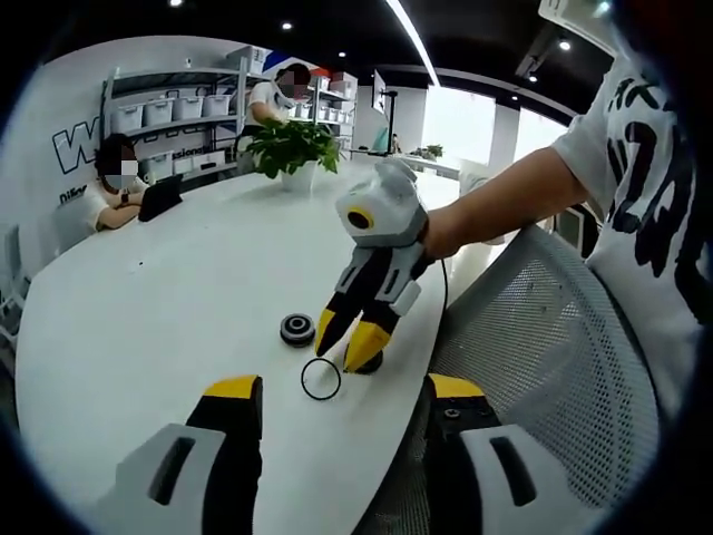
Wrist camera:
Input: How much distance separates the camera from pixel (x=438, y=142)? No need to be exact.
Output: about 455 centimeters
Input: How much distance separates the camera from pixel (x=213, y=332)? No need to be exact.
Output: about 27 centimeters
Input: How much distance separates the camera from pixel (x=301, y=333)? No need to be exact.
Output: about 27 centimeters
Input: How much distance separates the camera from pixel (x=284, y=193)? No need to be exact.
Output: about 86 centimeters
Input: How much distance separates the camera from pixel (x=402, y=338)? No need to be exact.
Output: about 30 centimeters
